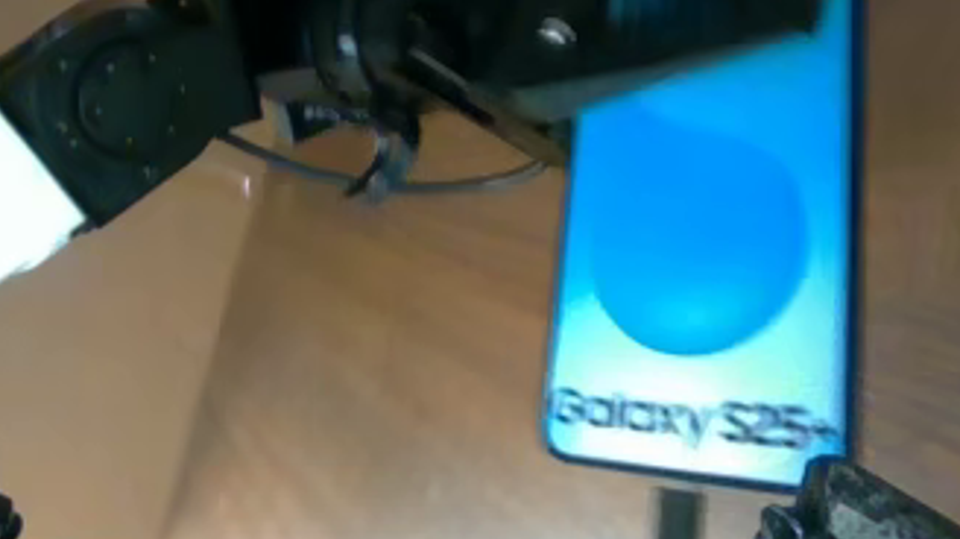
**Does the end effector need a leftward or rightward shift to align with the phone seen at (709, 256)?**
right

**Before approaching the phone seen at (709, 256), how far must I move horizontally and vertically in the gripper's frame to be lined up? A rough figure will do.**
7 centimetres to the right / 5 centimetres down

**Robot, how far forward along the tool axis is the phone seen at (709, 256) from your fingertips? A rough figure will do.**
around 12 centimetres

